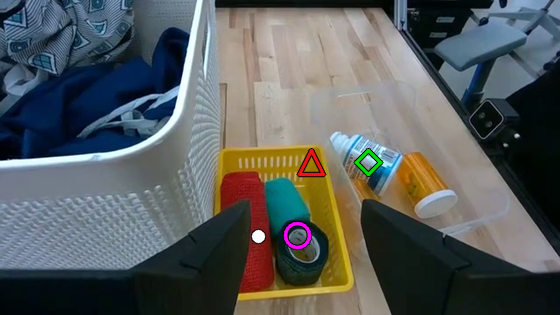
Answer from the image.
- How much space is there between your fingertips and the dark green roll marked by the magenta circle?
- 164 mm.
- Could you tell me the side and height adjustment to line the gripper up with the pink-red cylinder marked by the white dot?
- Left 32 mm / down 98 mm.
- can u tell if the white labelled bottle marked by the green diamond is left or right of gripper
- Right.
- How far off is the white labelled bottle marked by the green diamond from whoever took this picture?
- 326 mm.
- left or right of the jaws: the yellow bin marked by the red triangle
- Right.
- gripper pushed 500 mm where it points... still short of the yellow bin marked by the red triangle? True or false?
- False.
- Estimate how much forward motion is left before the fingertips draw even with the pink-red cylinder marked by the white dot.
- 124 mm.
